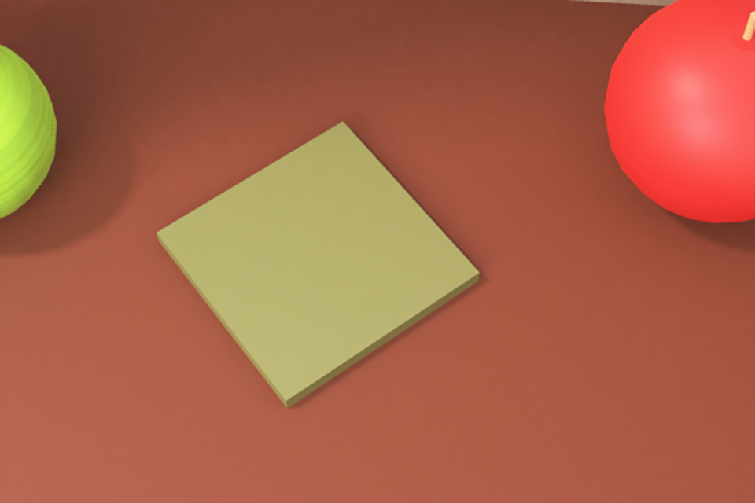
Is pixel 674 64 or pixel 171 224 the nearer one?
pixel 674 64

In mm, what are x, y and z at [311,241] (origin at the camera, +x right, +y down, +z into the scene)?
(-22, -3, 447)

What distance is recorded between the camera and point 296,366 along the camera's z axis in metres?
0.42

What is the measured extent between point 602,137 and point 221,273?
0.474 ft

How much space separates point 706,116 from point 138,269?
0.19 m

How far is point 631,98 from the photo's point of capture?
419mm

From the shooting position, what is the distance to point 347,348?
0.43 m

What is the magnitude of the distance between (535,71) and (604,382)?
12.7 cm

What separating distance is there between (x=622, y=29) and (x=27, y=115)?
221 millimetres

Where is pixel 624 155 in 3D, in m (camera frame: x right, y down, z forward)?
(0.080, -0.031, 0.430)

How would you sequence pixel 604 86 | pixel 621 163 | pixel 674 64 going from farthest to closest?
pixel 604 86 → pixel 621 163 → pixel 674 64

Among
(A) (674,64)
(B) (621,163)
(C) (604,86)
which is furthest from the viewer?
(C) (604,86)

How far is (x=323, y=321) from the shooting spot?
431mm

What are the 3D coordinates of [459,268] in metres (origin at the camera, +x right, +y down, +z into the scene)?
(0.027, 0.006, 0.441)

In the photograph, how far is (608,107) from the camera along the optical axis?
0.44 meters

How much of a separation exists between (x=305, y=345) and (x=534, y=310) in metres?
0.08

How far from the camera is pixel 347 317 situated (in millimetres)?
432

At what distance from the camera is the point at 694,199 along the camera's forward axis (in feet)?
1.38

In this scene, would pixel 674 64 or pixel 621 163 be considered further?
pixel 621 163

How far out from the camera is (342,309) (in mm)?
433

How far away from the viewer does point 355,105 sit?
1.584 ft
